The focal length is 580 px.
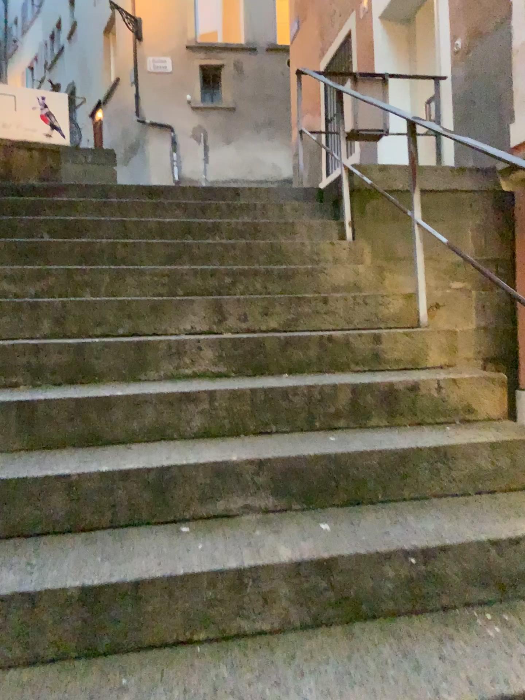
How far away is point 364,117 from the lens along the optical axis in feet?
15.4

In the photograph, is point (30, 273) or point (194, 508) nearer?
point (194, 508)

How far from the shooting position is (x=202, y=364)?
87.0 inches

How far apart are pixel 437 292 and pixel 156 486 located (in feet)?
8.23

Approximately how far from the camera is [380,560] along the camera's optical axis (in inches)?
54.3

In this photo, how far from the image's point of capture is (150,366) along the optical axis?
7.15 ft

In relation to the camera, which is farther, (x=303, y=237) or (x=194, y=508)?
(x=303, y=237)

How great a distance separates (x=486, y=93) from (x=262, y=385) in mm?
3196

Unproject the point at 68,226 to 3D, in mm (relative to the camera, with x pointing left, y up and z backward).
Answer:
(1134, 678, -3406)

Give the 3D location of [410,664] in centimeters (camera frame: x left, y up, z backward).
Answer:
(-31, -67, -121)

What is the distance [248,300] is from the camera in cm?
271

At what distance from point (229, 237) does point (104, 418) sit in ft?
5.74

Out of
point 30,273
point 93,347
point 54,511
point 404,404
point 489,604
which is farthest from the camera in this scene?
point 30,273

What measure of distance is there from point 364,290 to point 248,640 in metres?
1.90

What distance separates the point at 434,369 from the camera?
2.27 metres

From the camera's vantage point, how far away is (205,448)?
5.72 ft

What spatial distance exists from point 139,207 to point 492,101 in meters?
2.51

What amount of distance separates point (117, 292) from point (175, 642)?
5.64ft

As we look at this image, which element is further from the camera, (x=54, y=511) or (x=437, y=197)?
(x=437, y=197)

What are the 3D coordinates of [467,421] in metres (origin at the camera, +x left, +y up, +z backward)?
(-0.73, -0.28, -2.05)

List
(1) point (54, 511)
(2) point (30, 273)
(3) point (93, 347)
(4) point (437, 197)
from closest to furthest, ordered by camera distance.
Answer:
(1) point (54, 511) → (3) point (93, 347) → (2) point (30, 273) → (4) point (437, 197)

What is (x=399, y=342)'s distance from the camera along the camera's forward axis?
2.48 m

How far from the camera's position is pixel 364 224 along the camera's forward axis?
12.1ft
